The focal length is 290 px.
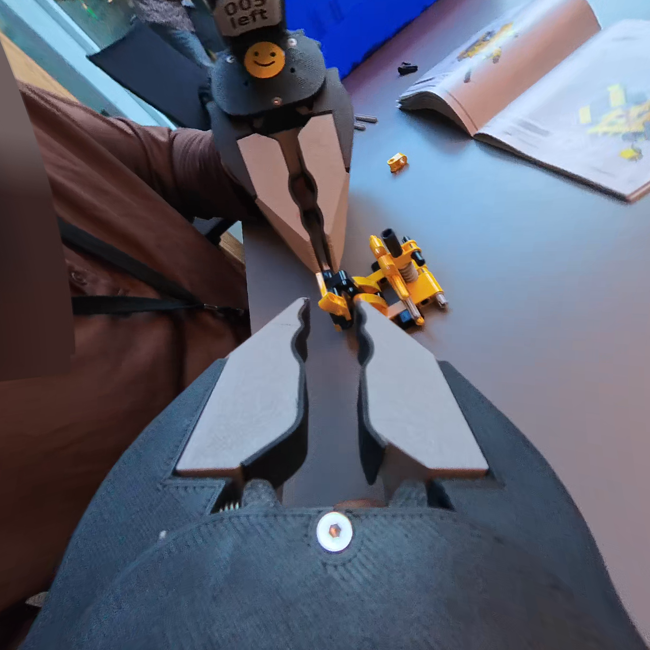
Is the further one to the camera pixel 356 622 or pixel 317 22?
pixel 317 22

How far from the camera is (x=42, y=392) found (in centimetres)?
19.9

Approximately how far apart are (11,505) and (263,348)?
0.202 m

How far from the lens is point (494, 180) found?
19.2cm

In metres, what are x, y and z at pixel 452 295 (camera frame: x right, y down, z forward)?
(0.075, -0.016, 0.170)

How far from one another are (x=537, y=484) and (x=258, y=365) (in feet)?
0.249

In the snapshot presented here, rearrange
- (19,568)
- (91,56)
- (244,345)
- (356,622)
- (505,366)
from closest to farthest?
1. (356,622)
2. (244,345)
3. (505,366)
4. (19,568)
5. (91,56)

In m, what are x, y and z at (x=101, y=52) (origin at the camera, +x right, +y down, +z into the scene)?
(-0.750, -0.915, 1.032)

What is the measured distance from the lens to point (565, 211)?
15.6 cm

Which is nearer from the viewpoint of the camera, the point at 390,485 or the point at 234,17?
the point at 390,485

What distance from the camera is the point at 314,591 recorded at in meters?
0.043

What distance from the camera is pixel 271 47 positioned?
193mm

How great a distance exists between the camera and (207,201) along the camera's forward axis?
15.20 inches

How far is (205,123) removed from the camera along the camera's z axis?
1202mm

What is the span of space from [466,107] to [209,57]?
1666 mm

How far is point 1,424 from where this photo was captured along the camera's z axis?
7.07 inches

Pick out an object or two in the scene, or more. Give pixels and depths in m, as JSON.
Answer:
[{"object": "open instruction booklet", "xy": [552, 104], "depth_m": 0.189}]

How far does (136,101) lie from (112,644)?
15.850ft
